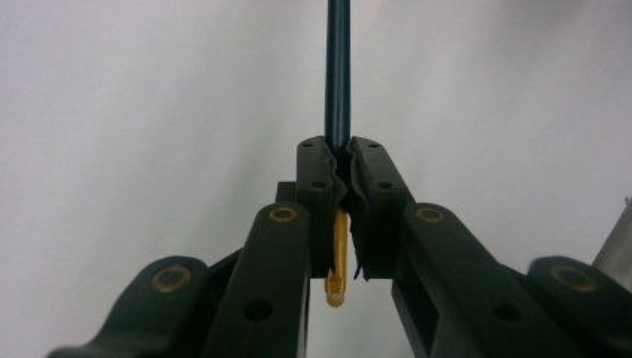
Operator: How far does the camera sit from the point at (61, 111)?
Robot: 168 mm or so.
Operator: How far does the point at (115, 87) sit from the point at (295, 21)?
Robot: Straight line: 100 mm.
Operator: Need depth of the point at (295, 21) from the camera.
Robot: Maybe 168 mm.
